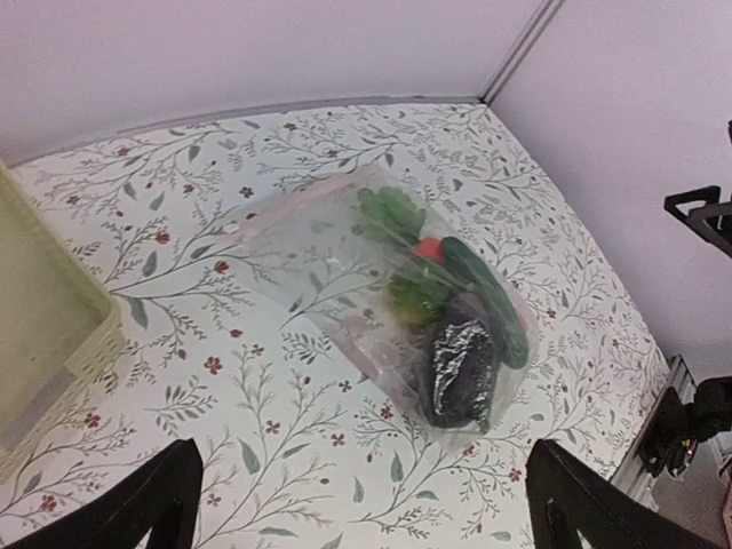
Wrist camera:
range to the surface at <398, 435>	36.6cm
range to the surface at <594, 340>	54.1cm
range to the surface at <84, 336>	29.7cm
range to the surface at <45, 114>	34.3cm
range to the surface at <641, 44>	52.0cm
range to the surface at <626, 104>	59.6cm
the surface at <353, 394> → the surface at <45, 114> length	49.5cm
